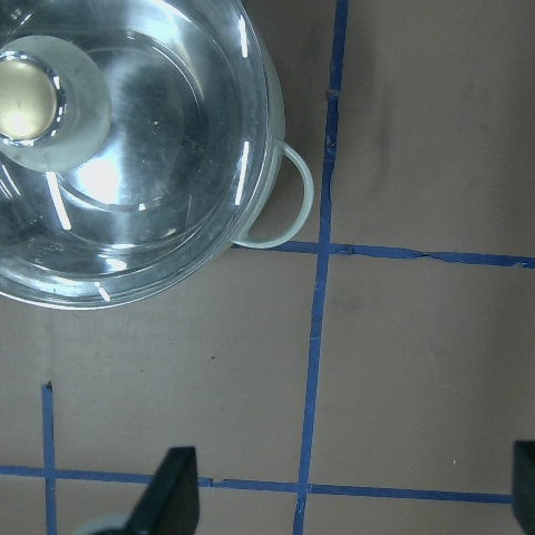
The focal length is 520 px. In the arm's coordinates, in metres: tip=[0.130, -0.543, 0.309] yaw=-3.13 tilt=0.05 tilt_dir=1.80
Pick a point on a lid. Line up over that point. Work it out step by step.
Lid: at (71, 77)
Going straight down, the gripper lands at: (324, 285)
Gap right in the picture ≈ -0.131 m
Gap up in the picture ≈ 0.144 m
Picture right, in the arm's axes = (cos(yaw), sin(yaw)) = (cos(-3.13), sin(-3.13)) = (-1.000, -0.012)
Picture up, in the arm's axes = (-sin(yaw), cos(yaw)) = (0.012, -1.000)
Move = gap right × picture right + gap up × picture up = -0.131 × (-1.000, -0.012) + 0.144 × (0.012, -1.000) = (0.133, -0.142) m
New position = tip + move = (0.130, -0.543) + (0.133, -0.142) = (0.263, -0.685) m
Distance to move = √(0.133² + (-0.142)²) = 0.195 m
Lined up before moving (within 0.02 m)? 0.195 ≥ 0.02, so no
